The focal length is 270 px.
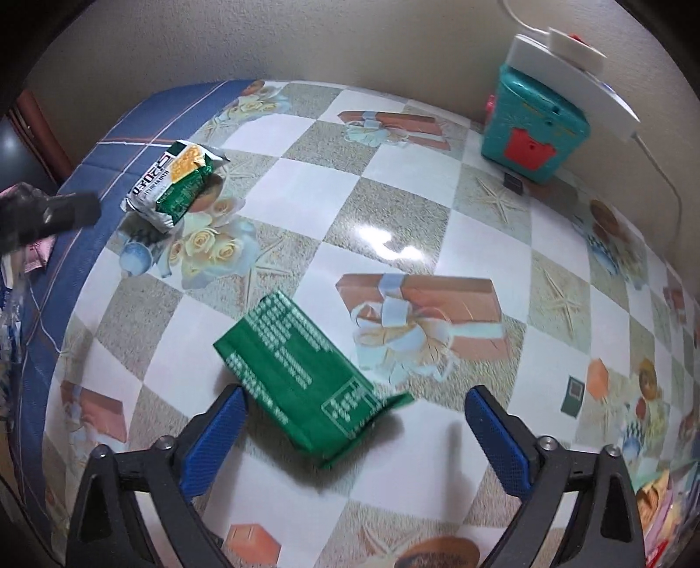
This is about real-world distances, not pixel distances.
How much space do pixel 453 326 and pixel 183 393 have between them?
0.503 ft

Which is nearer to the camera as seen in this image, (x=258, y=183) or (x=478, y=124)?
(x=258, y=183)

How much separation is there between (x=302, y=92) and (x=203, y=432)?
0.995 feet

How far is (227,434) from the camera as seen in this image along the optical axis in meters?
0.089

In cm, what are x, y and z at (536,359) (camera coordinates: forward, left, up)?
(13.4, -11.0, -3.1)

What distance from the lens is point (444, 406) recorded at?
12.5 cm

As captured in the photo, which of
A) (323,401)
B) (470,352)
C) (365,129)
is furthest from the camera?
(365,129)

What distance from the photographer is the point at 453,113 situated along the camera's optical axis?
212 millimetres

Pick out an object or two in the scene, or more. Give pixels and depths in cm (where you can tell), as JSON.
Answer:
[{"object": "teal box", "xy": [532, 127], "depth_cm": 13.6}, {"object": "white power strip", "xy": [564, 65]}, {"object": "plain green pack", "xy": [302, 379], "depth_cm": 10.4}]

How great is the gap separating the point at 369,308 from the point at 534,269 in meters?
0.120

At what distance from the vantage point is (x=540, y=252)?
160 millimetres

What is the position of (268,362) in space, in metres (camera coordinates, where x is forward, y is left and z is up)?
(0.105, 0.035, -0.022)

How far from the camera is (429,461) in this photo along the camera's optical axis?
11.6 cm

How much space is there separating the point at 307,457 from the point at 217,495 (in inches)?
2.29

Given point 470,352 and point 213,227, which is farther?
point 213,227

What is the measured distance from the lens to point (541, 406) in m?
0.125

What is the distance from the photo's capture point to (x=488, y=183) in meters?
0.179

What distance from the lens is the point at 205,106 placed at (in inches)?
8.37
